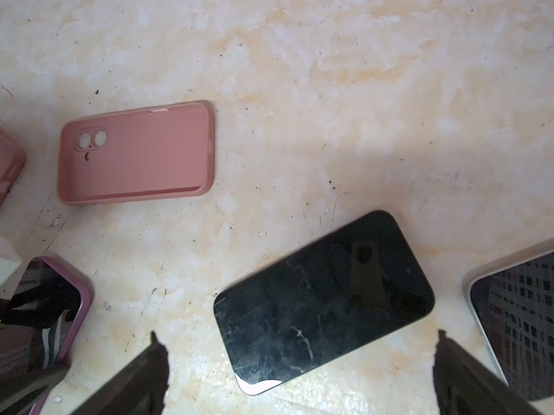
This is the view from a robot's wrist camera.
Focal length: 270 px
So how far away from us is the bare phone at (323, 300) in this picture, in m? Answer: Around 0.188 m.
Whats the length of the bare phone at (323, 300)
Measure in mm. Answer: Around 147 mm.
